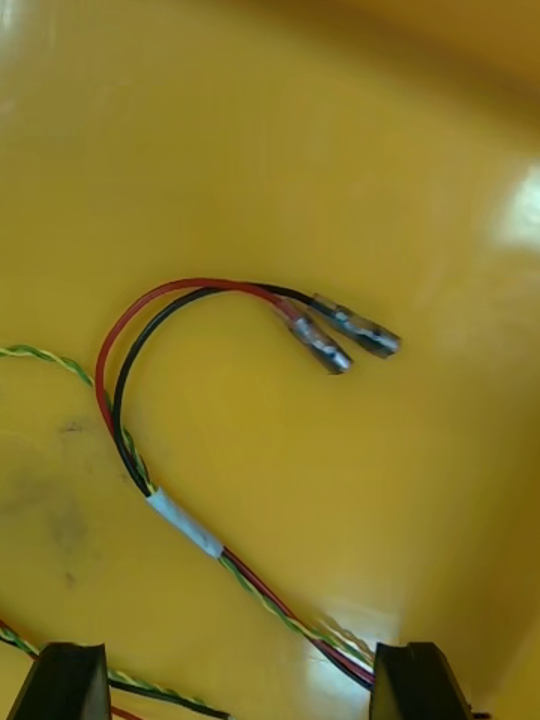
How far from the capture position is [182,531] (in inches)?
5.97

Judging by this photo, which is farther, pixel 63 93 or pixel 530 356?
pixel 530 356

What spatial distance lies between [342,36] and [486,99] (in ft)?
0.11

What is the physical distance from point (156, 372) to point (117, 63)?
6.8 centimetres

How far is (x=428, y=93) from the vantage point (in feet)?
0.43

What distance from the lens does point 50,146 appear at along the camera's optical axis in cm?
12.6

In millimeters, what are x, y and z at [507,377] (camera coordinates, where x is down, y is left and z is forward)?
(4, -58, 148)

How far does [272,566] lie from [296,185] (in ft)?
0.32

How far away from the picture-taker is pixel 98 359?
0.456 feet

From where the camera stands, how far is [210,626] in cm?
16.0

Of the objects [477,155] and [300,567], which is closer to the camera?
[477,155]

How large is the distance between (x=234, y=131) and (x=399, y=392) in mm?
72

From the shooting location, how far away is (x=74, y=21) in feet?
0.40

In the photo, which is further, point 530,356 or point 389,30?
point 530,356

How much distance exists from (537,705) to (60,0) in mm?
206

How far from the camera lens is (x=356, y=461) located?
0.15 metres

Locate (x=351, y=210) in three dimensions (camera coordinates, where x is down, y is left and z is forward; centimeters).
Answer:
(-3.4, -1.8, 13.5)

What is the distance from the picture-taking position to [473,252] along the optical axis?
0.457 ft

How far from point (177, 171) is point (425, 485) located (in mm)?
98

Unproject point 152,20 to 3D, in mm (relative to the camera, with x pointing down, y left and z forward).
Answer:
(-70, 24, 122)

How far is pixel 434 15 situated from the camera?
11.9cm
